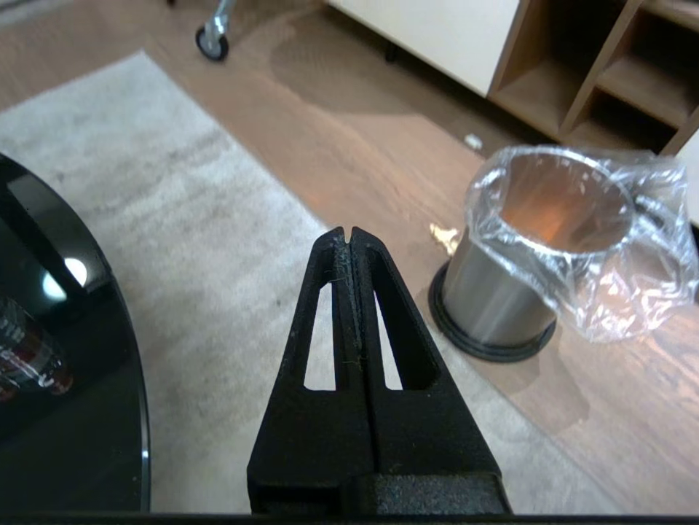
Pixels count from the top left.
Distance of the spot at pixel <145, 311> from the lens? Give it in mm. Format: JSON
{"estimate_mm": 876}

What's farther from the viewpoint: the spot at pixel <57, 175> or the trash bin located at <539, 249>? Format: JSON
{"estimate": "spot at pixel <57, 175>"}

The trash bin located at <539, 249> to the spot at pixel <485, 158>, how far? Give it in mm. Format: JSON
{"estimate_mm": 609}

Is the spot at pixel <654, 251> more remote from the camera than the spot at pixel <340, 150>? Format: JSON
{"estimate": false}

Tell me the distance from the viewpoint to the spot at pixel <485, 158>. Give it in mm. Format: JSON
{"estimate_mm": 1169}

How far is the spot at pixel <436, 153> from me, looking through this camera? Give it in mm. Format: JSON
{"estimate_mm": 1175}

